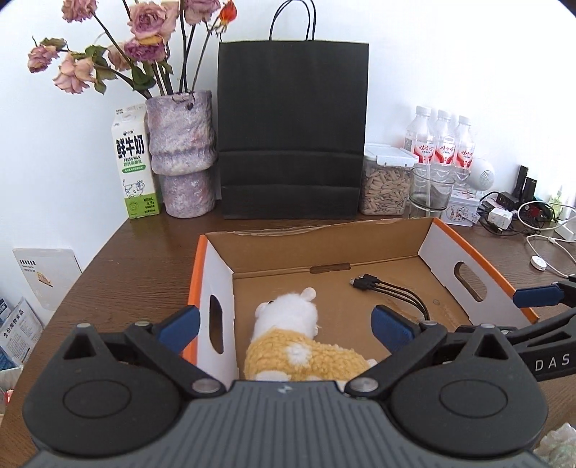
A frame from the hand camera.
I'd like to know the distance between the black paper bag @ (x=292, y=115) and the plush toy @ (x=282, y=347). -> ~0.365 m.
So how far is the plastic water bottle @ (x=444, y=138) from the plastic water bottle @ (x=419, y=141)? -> ~0.075 m.
